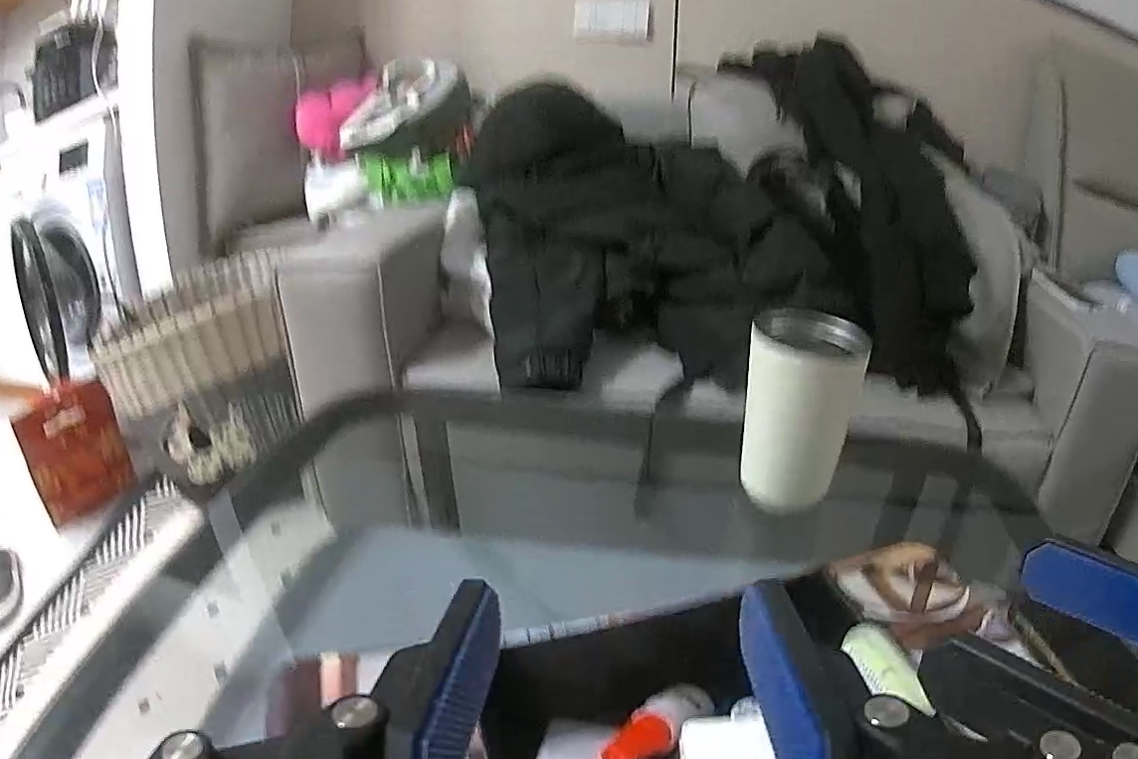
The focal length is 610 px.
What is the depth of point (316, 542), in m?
0.407
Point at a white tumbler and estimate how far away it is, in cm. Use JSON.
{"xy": [805, 360], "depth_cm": 37.1}
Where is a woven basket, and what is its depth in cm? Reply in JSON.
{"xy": [214, 332], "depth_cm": 86.6}
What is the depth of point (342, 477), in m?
0.483
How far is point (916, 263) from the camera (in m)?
0.734
